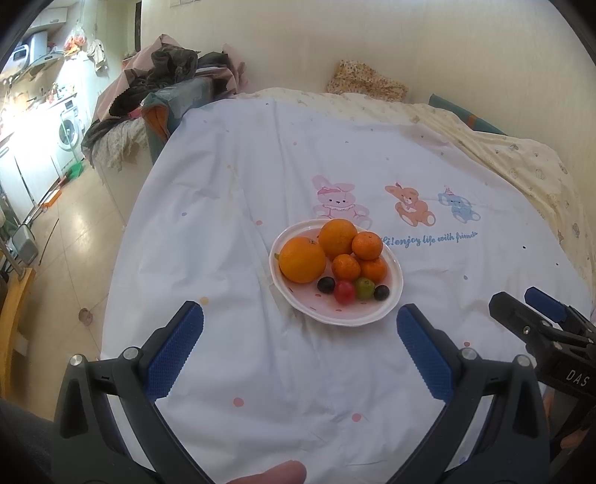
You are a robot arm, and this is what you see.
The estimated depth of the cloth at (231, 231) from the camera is 33.8 cm.
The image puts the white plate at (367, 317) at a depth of 26.5 cm.
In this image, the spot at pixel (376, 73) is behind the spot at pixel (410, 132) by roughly 52.5 cm.
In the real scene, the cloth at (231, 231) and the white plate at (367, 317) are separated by 22.9 cm, point to point.
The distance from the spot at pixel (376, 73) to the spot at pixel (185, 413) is 191.1 cm.
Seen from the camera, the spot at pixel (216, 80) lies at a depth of 71.8 cm.
